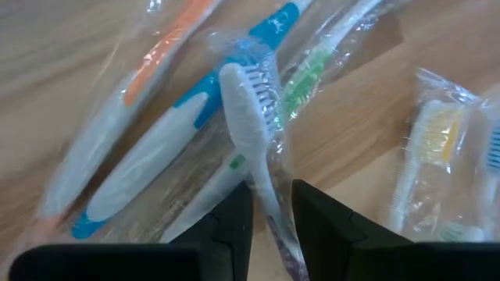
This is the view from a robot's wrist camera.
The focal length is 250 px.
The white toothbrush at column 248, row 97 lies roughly 2 in from the fingertips.
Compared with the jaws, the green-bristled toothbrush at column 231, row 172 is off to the left.
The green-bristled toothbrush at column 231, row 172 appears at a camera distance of 4 in.
